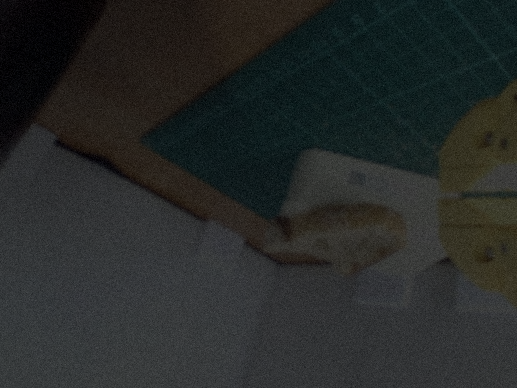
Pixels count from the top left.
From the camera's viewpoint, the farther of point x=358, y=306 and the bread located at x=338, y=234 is point x=358, y=306.
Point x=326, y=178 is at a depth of 35.0 centimetres.
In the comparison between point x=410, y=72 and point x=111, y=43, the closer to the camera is point x=410, y=72.
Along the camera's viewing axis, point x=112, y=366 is 51.2 centimetres out.
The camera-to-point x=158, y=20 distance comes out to 28.2 centimetres.
